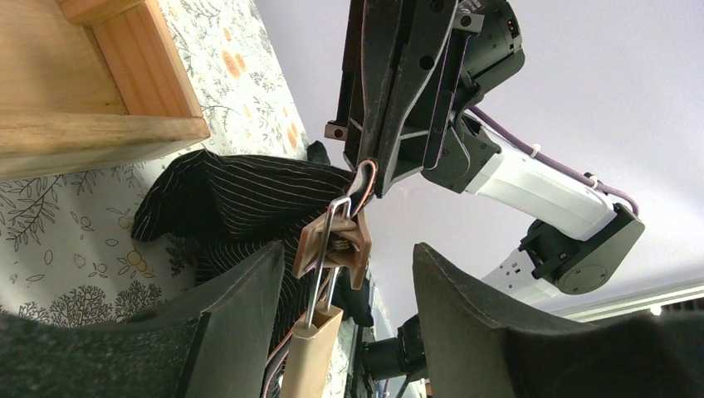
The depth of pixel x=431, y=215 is 0.845m.
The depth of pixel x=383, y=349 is 0.593m.
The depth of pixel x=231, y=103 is 0.444m.
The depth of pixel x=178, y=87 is 0.246m.
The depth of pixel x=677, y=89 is 0.722m.
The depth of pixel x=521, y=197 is 0.375m.
